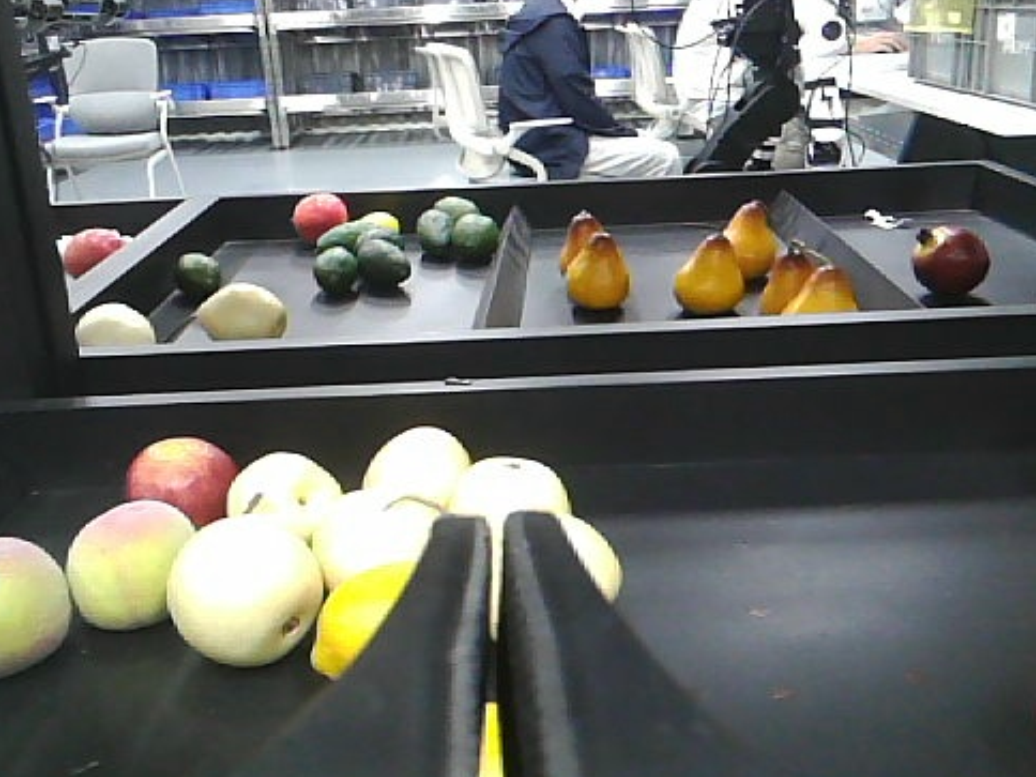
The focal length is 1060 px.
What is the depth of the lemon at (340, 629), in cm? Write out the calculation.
Actual span ≈ 6.6 cm
Opposite edges: (315, 667), (387, 563)
Span in the image = √((387 − 315)² + (667 − 563)²) = 126 px
Depth = focal length × actual span / span in the image = 1060 × 6.6 / 126 = 55.5 cm
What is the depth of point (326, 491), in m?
0.705
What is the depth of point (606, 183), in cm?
158.9
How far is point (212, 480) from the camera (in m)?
0.732
